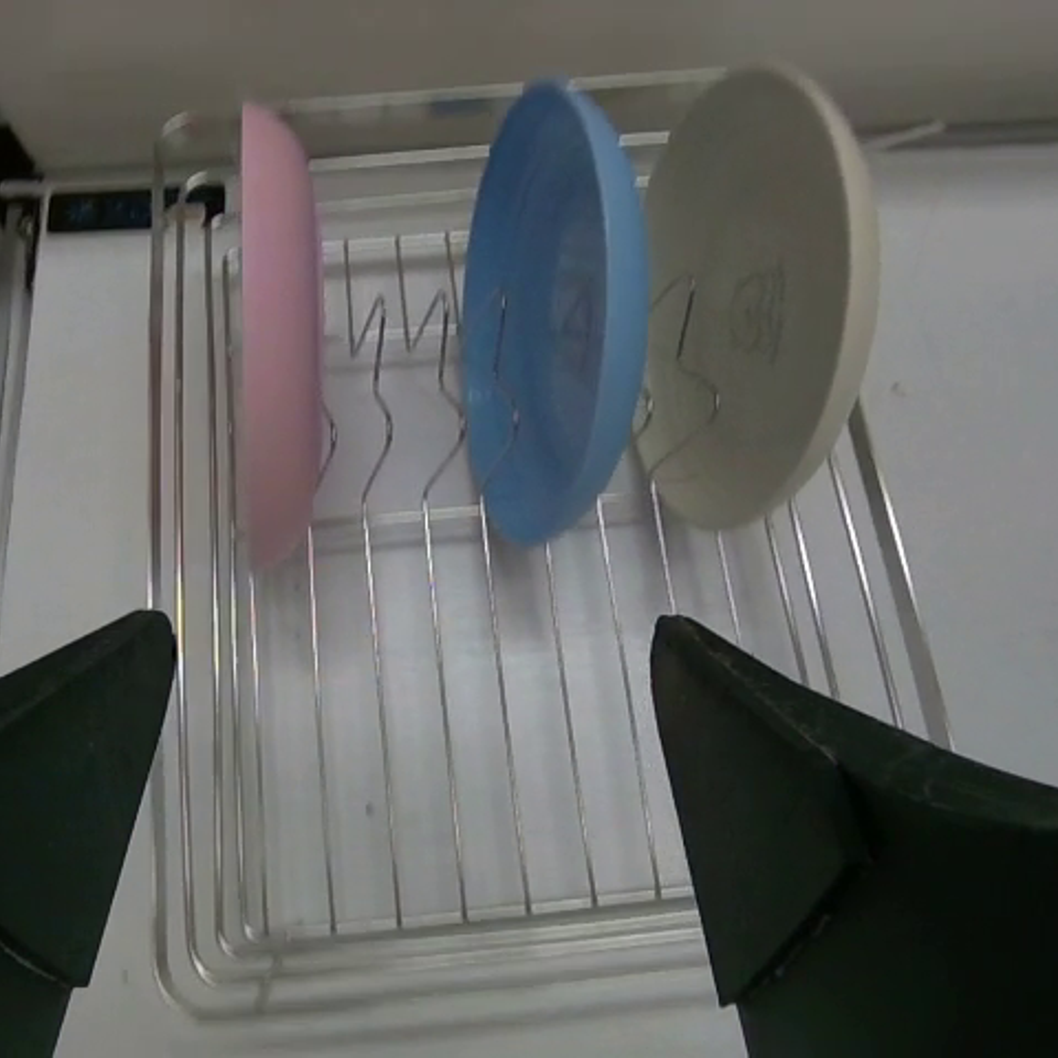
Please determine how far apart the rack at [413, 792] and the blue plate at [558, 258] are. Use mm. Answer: 259
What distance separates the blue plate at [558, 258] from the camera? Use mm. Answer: 354
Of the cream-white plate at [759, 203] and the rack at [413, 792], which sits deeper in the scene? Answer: rack
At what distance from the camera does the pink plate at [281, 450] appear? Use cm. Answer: 30
